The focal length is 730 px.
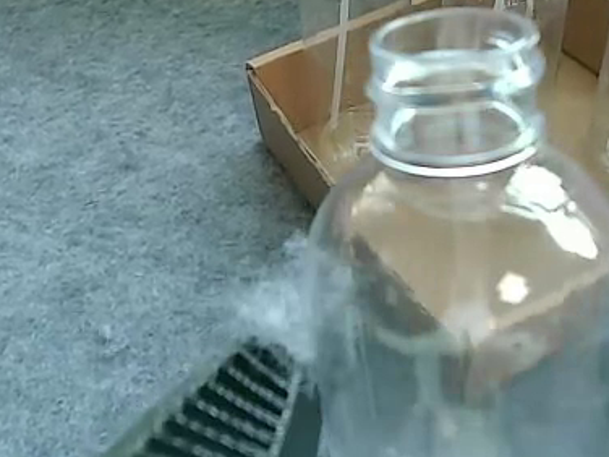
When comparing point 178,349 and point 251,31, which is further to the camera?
point 251,31

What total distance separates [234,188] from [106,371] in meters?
0.09

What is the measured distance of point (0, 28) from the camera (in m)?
0.41

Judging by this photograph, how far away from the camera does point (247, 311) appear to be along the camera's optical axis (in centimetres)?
26.4

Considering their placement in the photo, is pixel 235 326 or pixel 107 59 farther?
pixel 107 59

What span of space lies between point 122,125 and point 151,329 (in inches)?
4.54

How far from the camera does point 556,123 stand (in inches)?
11.94

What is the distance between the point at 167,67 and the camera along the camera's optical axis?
36.6cm

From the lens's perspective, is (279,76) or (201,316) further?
(279,76)

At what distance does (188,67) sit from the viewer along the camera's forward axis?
14.34 inches

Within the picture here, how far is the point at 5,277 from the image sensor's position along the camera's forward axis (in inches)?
11.37

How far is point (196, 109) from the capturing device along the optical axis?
1.121ft

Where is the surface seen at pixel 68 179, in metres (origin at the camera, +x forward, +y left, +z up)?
(0.321, 0.099, 0.021)

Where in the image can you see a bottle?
(468, 235)

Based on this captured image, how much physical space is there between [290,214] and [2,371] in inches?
4.44

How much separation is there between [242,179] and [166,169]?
0.112ft

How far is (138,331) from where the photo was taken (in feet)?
0.87

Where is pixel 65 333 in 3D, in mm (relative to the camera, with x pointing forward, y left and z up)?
(268, 82, -36)
